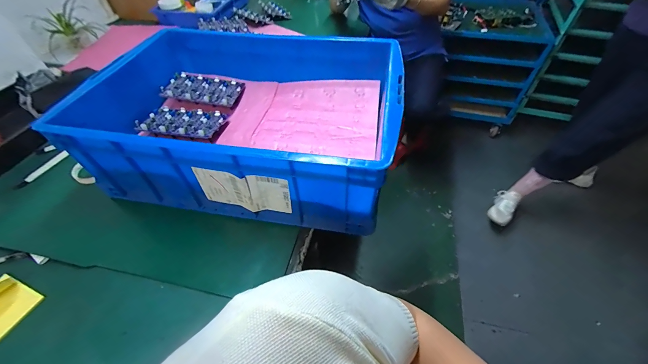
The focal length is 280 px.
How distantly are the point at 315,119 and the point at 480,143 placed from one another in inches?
56.59

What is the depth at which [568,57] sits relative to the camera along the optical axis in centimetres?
140.3

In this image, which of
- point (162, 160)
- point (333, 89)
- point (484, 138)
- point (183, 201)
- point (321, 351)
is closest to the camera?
point (321, 351)

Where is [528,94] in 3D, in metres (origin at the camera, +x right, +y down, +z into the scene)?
(1.156, -0.495, 1.575)

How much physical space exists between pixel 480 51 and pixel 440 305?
126.5 cm

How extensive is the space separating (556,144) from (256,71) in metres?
1.21

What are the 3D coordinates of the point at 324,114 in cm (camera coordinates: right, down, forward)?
(0.1, -16.8, 69.2)

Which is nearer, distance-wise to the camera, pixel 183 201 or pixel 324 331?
pixel 324 331

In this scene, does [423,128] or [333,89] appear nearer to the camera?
[333,89]

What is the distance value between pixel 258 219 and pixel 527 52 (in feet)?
5.18

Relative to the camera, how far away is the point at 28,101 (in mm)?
821

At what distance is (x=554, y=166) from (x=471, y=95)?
61.9cm

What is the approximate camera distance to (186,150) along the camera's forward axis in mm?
438

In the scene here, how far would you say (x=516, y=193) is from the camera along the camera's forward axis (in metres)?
1.26

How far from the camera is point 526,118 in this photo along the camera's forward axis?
167.4 centimetres

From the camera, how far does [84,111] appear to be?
0.56 m

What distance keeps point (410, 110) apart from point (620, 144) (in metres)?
0.76

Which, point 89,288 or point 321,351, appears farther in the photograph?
point 89,288

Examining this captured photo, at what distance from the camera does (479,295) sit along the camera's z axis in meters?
1.15

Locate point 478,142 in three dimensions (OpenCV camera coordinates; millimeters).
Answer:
(960, -247, 1726)

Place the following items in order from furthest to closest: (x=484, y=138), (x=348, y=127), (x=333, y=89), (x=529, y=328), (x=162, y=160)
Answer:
1. (x=484, y=138)
2. (x=529, y=328)
3. (x=333, y=89)
4. (x=348, y=127)
5. (x=162, y=160)

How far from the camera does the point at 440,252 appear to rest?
1.23 metres

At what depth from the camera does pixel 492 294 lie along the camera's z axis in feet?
3.76
